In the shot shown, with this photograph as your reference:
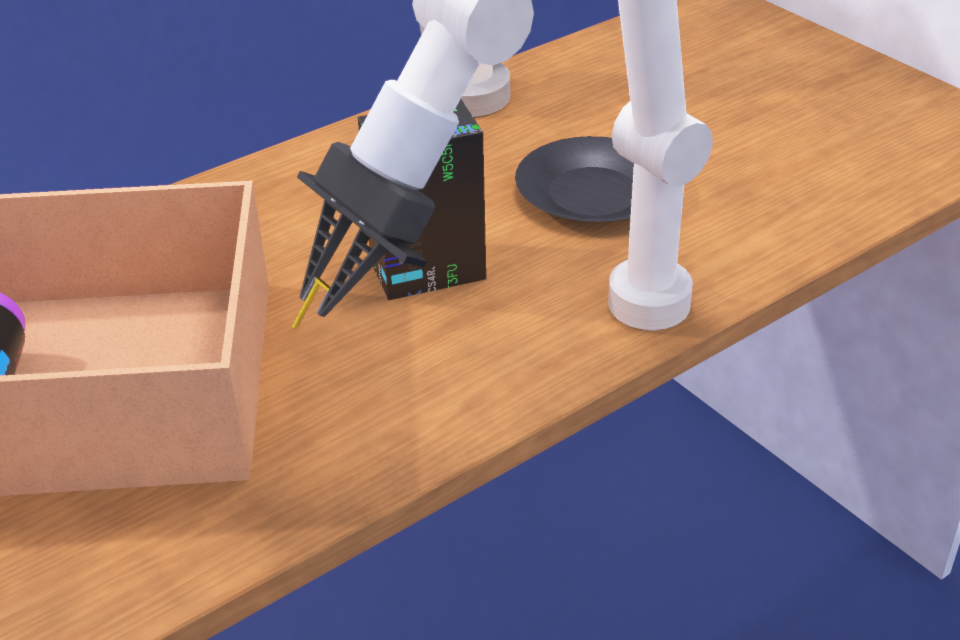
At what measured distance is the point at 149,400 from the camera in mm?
986

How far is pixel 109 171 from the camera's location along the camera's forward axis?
2804 millimetres

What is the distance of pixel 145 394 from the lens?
982mm

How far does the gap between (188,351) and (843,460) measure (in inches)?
45.17

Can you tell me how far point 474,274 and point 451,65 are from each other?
38.0 cm

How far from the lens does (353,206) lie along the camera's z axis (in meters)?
0.911

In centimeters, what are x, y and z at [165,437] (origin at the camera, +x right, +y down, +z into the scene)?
(-24.6, 9.2, 101.1)

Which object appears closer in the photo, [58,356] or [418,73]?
[418,73]

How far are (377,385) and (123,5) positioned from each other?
2632 millimetres

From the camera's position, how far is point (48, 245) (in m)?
1.194

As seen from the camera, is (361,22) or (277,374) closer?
(277,374)

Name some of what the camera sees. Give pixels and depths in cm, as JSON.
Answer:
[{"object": "plate", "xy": [578, 179], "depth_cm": 137.7}]

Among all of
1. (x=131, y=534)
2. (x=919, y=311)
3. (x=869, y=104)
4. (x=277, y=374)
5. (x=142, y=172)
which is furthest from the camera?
(x=142, y=172)

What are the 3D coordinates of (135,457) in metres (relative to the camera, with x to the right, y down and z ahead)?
(-0.272, 0.109, 1.022)

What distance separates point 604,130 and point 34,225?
629mm

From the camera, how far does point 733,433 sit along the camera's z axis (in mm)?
2131

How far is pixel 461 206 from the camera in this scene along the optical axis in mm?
1187

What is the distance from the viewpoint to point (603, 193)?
4.446 ft
